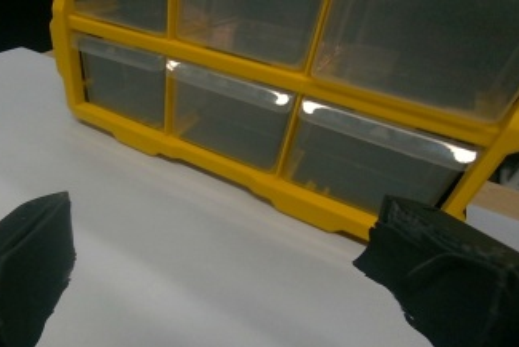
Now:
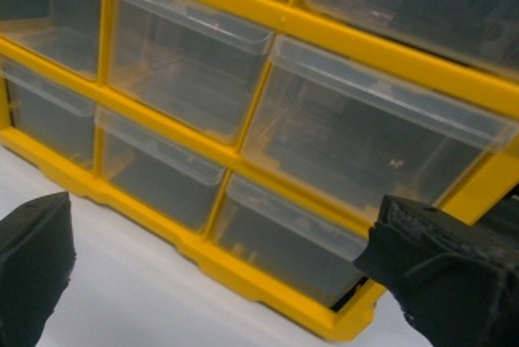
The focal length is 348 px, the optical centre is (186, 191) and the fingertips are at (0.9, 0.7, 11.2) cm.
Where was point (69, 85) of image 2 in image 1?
[140, 45]
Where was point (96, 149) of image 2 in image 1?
[167, 105]
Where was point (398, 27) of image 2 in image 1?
out of view
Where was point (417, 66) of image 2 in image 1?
out of view
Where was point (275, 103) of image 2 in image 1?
[340, 23]
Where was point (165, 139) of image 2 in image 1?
[234, 77]
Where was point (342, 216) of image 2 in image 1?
[422, 118]
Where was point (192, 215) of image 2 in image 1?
[263, 154]
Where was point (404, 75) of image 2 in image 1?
out of view
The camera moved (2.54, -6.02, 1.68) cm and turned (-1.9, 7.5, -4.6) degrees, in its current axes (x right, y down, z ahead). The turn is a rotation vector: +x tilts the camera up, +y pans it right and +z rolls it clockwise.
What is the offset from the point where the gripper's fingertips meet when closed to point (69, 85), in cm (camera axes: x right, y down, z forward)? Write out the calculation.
Same point in image 1: (140, 45)
Lens distortion: small
Without the rotation = (140, 45) rotated by (1.9, -7.5, 4.6) degrees = (105, 22)
Disparity in y = 22 - 85 = -63 px
Pixels from centre = 22 - 191 = -169 px
Depth = (focal length * move down - pixels from centre * move ahead) / disparity = (348 * (-6.02) - (-169) * 1.68) / (-63) = (-2094.96 - (-283.92)) / (-63) = -1811.04 / (-63) = 28.7 cm
Right of the camera = (x - centre x) * depth / focal length = (69 - 186) * 28.7 / 348 = -9.6 cm
Down from the camera = (y - centre y) * depth / focal length = (85 - 191) * 28.7 / 348 = -8.7 cm
Offset = (right, down, depth) - fingertips = (-9.6, -8.7, 28.7) - (0.9, 0.7, 11.2) = (-10.5, -9.4, 17.5) cm
Between the fingers? no
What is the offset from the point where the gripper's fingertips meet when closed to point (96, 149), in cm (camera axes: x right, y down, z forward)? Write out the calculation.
Same point in image 1: (167, 105)
Lens distortion: small
Without the rotation = (167, 105) rotated by (1.9, -7.5, 4.6) degrees = (128, 88)
Disparity in y = 88 - 149 = -61 px
Pixels from centre = 88 - 191 = -103 px
Depth = (focal length * move down - pixels from centre * move ahead) / disparity = (348 * (-6.02) - (-103) * 1.68) / (-61) = (-2094.96 - (-173.04)) / (-61) = -1921.92 / (-61) = 31.5 cm
Right of the camera = (x - centre x) * depth / focal length = (96 - 186) * 31.5 / 348 = -8.1 cm
Down from the camera = (y - centre y) * depth / focal length = (149 - 191) * 31.5 / 348 = -3.8 cm
Offset = (right, down, depth) - fingertips = (-8.1, -3.8, 31.5) - (0.9, 0.7, 11.2) = (-9.0, -4.5, 20.3) cm
Between the fingers? no
